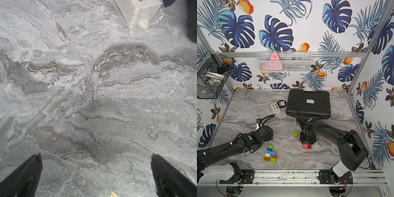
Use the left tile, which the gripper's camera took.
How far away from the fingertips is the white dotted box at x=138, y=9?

22.4 centimetres.

